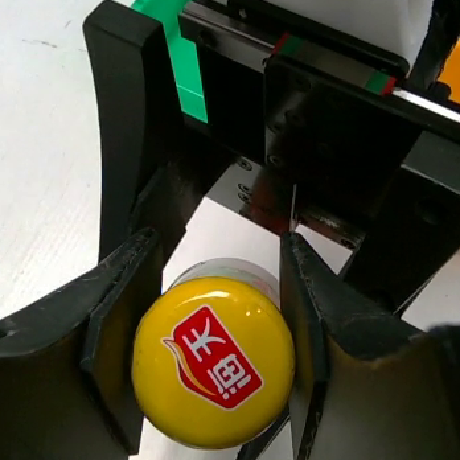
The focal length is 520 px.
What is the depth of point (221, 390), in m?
0.099
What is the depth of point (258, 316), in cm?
10.3
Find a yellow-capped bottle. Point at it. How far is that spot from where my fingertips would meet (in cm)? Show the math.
Where the fingertips would meet: pixel (221, 242), depth ≈ 14.9 cm
Yellow-capped bottle: pixel (213, 350), depth ≈ 10.1 cm
Ahead = object depth − fingertip depth = 10.1 − 14.9 = -4.8 cm
Right of the fingertips ≈ 0.0 cm
Down from the fingertips ≈ 1.6 cm
Distance = √(ahead² + right² + down²) = √((-4.8)² + 0.0² + 1.6²) = 5.1 cm
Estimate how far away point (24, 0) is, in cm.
52.0
